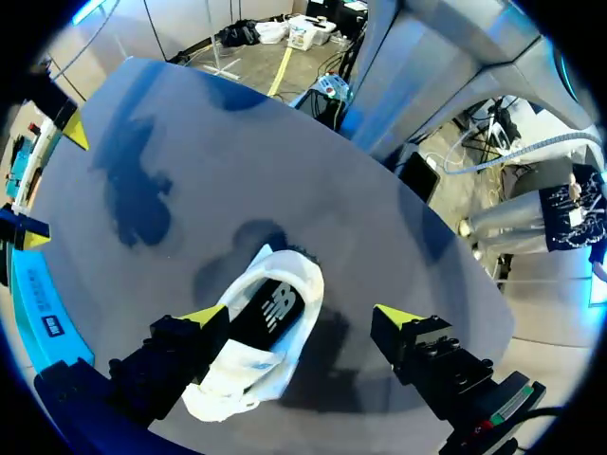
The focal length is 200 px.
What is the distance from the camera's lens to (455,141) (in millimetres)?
1366

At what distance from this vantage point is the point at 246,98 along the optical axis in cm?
29.5

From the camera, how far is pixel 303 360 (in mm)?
245

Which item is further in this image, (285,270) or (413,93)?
(413,93)

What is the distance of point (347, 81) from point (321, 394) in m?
1.201

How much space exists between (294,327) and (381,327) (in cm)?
12.1

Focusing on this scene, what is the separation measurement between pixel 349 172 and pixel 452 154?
69.39 inches

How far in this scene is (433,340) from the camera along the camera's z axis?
6.0 centimetres

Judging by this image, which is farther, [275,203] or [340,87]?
[340,87]

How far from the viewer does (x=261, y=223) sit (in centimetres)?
26.7

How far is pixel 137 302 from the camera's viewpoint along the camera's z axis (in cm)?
22.2

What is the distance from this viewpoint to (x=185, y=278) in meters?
0.242

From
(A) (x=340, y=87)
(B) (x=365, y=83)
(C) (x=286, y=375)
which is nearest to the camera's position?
(C) (x=286, y=375)

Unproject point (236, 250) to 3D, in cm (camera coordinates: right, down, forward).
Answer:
(-8.7, 2.5, 25.7)

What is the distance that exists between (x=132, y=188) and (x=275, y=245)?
0.273 meters

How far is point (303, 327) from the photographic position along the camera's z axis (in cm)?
17.1

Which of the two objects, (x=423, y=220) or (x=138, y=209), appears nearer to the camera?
(x=138, y=209)

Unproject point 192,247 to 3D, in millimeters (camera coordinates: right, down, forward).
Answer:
(-153, 22, 249)

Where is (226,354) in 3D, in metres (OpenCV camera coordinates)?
(-0.067, 0.109, 0.146)

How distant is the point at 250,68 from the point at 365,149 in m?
1.355

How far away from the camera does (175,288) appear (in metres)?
0.237

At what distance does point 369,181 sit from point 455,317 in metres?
0.319

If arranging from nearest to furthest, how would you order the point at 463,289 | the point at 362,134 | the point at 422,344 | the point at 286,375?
the point at 422,344, the point at 286,375, the point at 463,289, the point at 362,134
